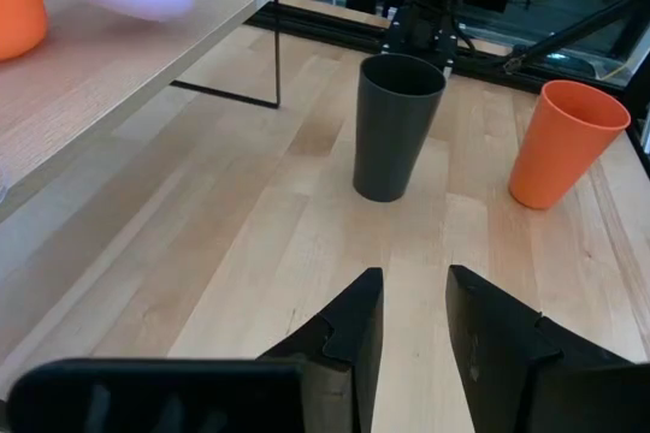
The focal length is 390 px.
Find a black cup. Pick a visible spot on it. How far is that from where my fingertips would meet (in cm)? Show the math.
Where the fingertips would meet: pixel (410, 289), depth ~ 11.0 cm
Black cup: pixel (396, 124), depth ~ 34.1 cm
Forward = object depth - fingertip depth = 34.1 - 11.0 = 23.1 cm
Right of the fingertips ~ 1.0 cm
Down from the fingertips ~ -10.4 cm
Straight-line distance = sqrt(forward**2 + right**2 + down**2) = sqrt(23.1**2 + 1.0**2 + (-10.4)**2) = 25.4 cm
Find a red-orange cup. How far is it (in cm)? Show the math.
Location: (554, 158)
Opposite edges: (532, 118), (586, 168)
Span in the image = sqrt((586 - 532)**2 + (168 - 118)**2) = 74 px
Physical span ~ 7.3 cm
Distance from the camera = focal length * physical span / span in the image = 390 * 7.3 / 74 = 38.5 cm
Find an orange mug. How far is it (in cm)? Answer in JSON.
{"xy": [22, 37], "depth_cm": 22.5}
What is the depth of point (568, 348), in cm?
6.2
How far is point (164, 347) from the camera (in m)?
0.278
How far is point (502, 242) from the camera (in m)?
0.405
